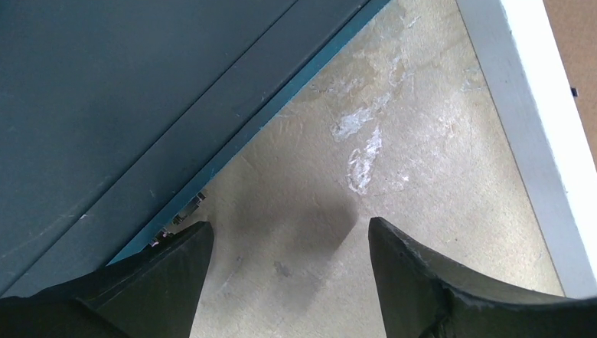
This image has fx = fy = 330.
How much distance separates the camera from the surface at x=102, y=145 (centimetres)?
The image puts the surface at x=102, y=145 at a depth of 10.0 cm.
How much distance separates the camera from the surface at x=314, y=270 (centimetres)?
The image puts the surface at x=314, y=270 at a depth of 16.3 cm.
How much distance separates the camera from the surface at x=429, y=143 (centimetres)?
The image puts the surface at x=429, y=143 at a depth of 16.2 cm.
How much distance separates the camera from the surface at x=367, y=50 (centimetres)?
The image puts the surface at x=367, y=50 at a depth of 15.2 cm.
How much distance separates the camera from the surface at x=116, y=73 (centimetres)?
The image puts the surface at x=116, y=73 at a depth of 9.8 cm.
